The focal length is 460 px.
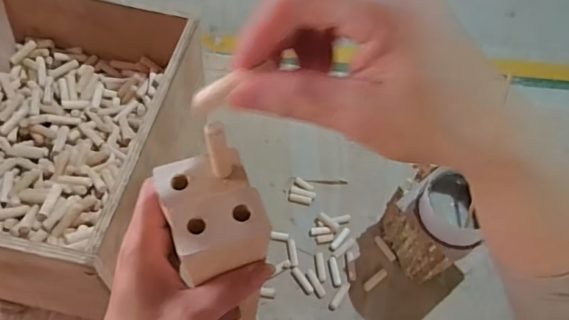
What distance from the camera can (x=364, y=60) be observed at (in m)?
0.166

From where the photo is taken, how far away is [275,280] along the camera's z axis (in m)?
0.623

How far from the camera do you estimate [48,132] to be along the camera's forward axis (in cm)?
57.7

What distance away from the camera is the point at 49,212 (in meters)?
0.464

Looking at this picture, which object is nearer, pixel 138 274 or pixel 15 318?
pixel 138 274

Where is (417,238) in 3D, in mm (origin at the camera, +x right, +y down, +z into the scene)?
(172, 102, 591)

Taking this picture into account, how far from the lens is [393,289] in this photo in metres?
0.628

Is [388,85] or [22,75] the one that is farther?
[22,75]

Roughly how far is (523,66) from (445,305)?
1.978 metres

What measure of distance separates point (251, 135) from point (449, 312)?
396mm

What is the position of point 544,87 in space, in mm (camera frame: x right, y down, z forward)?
(1228, -344, 2150)

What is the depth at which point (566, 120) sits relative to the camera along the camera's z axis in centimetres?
82.6

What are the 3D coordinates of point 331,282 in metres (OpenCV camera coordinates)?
(0.065, 0.170, 0.631)

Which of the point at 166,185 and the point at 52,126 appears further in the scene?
the point at 52,126

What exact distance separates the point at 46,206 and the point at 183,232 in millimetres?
302

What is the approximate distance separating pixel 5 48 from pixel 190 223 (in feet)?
1.677

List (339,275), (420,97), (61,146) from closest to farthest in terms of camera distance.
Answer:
(420,97), (61,146), (339,275)

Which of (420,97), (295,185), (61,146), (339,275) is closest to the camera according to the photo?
(420,97)

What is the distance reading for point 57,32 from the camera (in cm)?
60.6

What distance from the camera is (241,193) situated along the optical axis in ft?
0.798

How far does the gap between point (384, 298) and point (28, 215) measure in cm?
45.0

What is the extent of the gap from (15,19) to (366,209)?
556mm

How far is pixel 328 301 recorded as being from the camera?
61.8cm
